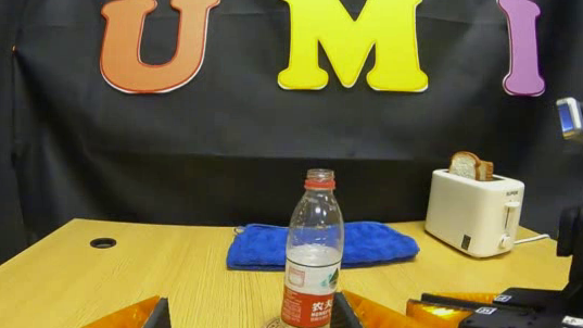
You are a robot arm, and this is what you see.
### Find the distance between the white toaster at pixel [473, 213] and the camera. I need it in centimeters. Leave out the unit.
54.8

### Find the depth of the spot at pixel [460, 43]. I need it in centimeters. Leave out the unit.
66.7

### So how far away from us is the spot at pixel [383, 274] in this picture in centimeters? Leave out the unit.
50.2

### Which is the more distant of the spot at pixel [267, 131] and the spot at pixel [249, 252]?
spot at pixel [267, 131]

